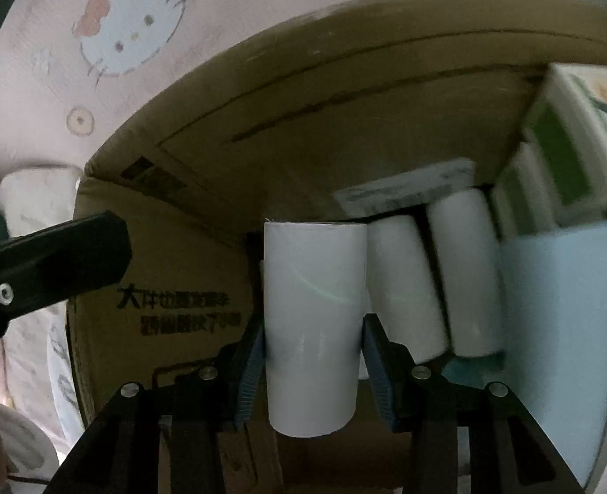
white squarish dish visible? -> No
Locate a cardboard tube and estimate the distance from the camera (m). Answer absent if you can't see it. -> column 313, row 327, 0.095 m
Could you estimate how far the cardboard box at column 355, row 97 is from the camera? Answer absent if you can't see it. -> 0.084 m
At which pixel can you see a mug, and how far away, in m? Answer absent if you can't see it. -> absent
